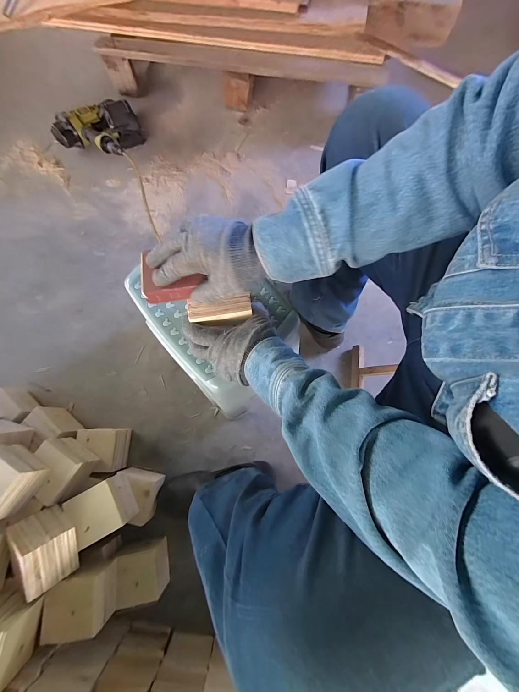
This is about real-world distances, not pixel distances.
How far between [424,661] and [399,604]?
0.041 m

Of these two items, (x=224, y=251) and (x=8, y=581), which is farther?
(x=8, y=581)

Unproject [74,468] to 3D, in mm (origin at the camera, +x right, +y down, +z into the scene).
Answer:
(-381, 252, 558)

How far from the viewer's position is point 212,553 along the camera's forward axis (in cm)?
38.2

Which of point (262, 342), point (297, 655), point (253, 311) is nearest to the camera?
point (297, 655)

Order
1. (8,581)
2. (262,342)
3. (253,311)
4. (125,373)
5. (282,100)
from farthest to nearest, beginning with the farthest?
(282,100)
(125,373)
(8,581)
(253,311)
(262,342)

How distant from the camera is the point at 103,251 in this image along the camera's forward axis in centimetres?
87.3

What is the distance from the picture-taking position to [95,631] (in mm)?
506

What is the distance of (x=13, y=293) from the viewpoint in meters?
0.840

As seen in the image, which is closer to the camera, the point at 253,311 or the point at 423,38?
the point at 253,311

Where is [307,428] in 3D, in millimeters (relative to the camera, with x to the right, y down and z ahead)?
(53, 90, 298)

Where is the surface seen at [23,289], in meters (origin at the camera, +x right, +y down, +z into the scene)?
(-0.734, -0.176, 0.844)

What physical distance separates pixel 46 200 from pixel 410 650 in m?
1.331

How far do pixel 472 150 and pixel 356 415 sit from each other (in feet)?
0.826

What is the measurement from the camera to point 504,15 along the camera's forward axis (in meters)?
1.057

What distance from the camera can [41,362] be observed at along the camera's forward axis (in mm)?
786

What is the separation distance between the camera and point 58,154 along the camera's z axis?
3.210ft

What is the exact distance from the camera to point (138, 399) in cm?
74.3

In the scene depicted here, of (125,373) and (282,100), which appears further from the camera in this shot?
(282,100)

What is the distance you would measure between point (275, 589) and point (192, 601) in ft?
1.931

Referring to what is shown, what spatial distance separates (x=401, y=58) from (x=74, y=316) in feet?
4.285

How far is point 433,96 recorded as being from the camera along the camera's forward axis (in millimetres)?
890

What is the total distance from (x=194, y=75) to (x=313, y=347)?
1163mm
